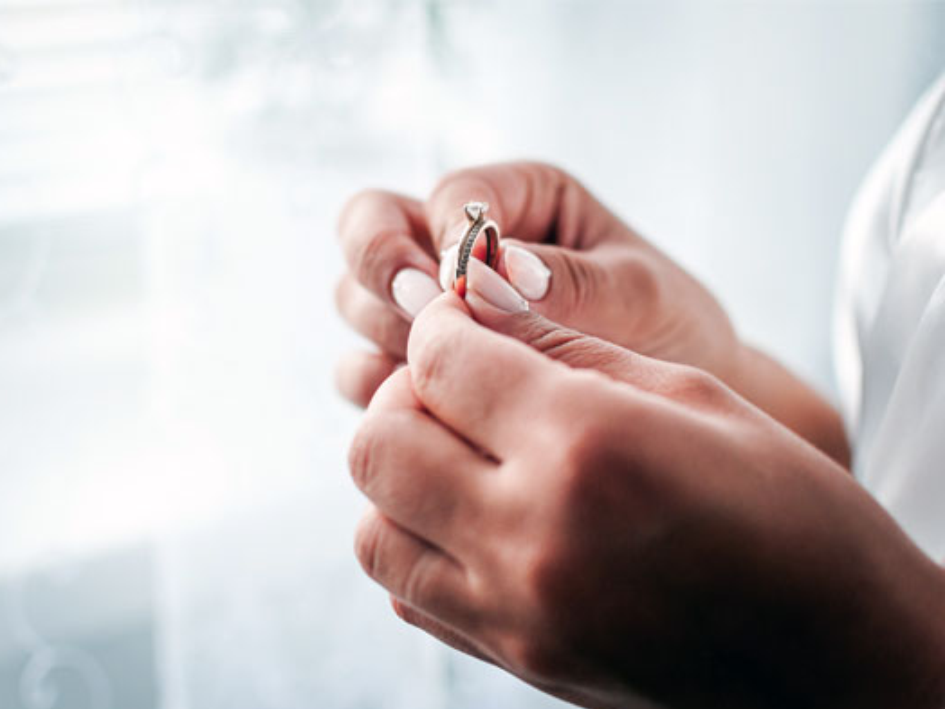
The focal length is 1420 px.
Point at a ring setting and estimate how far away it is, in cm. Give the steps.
Location: (471, 239)
Edge pixels: (462, 296), (484, 202)
Span in the image = sqrt((484 - 462)**2 + (296 - 202)**2) = 97 px
Actual span ~ 2.3 cm
Distance from the camera = focal length * actual span / span in the image = 1420 * 2.3 / 97 = 33.7 cm
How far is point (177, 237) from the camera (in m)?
0.50
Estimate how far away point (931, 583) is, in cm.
28.3
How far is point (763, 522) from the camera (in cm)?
27.1
